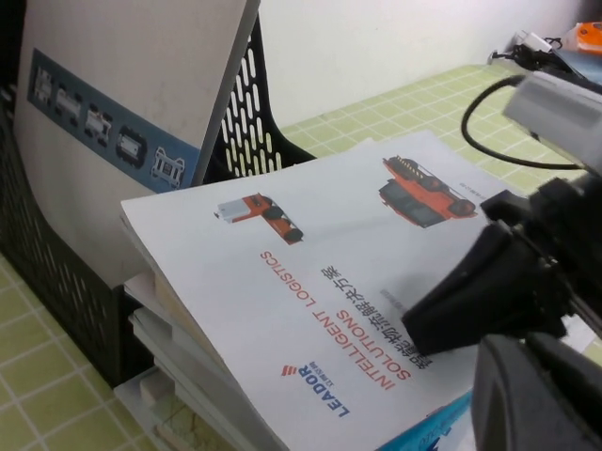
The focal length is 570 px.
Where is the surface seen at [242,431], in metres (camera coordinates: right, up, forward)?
(-0.034, -0.113, 0.320)

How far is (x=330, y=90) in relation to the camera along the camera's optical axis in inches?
32.44

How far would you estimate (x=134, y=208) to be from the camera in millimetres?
336

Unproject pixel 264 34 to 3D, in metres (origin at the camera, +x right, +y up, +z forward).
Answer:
(-0.045, 0.234, 0.683)

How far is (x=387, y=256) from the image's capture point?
0.34 meters

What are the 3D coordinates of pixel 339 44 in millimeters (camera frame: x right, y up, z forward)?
(50, 255, 787)

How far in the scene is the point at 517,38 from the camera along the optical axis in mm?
1171

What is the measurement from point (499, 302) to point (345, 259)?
9.7 cm

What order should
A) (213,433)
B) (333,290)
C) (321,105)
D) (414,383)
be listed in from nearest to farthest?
(414,383), (333,290), (213,433), (321,105)

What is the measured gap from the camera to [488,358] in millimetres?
107

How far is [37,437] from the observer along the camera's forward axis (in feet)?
1.39

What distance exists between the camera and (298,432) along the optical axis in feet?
0.78

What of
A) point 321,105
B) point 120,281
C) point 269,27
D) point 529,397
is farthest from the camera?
point 321,105

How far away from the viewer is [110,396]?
0.45 m

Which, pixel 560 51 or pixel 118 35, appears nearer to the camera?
pixel 118 35

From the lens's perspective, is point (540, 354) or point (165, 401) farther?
point (165, 401)

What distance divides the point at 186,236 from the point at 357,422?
5.69 inches

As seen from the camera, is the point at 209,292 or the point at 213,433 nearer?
the point at 209,292

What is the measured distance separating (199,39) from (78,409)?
0.961ft

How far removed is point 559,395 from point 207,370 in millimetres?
266

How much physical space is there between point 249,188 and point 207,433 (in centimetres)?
15.8

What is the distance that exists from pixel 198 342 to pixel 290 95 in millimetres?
514

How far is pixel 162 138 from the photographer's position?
0.38 meters
